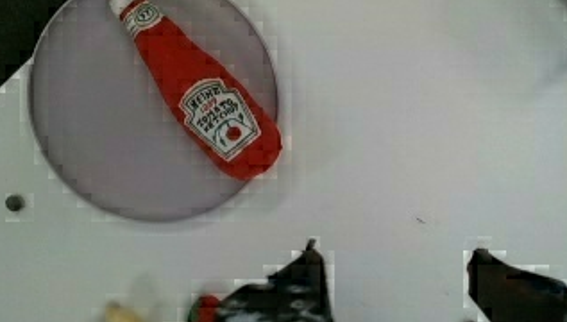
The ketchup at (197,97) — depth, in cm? 46.5 cm.
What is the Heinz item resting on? The Heinz ketchup bottle is lying on a round plate.
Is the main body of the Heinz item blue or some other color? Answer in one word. Red
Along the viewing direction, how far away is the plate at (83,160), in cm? 52.0 cm.
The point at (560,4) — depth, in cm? 56.6 cm.
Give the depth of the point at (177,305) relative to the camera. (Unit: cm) 54.4 cm.
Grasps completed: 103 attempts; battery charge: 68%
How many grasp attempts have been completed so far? 103 grasp attempts have been completed.
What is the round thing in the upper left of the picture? A grey plate
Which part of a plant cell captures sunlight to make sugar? The chloroplast
